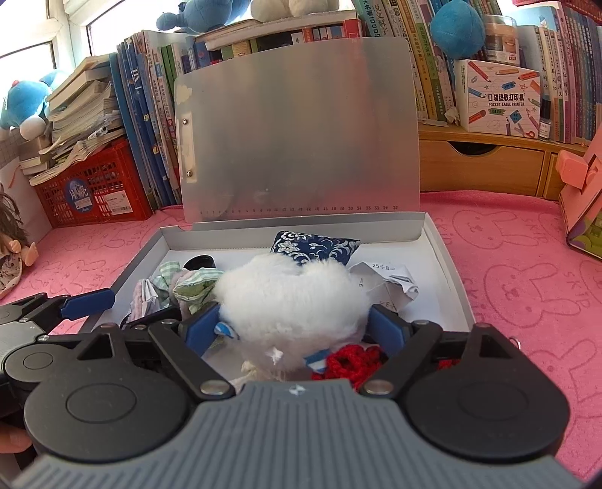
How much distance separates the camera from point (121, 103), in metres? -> 0.327 metres
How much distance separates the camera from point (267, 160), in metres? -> 0.338 metres
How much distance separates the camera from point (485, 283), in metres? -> 0.210 metres
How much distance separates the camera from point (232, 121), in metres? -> 0.332 metres
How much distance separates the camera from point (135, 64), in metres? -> 0.293 metres
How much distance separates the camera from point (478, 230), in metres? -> 0.273 metres
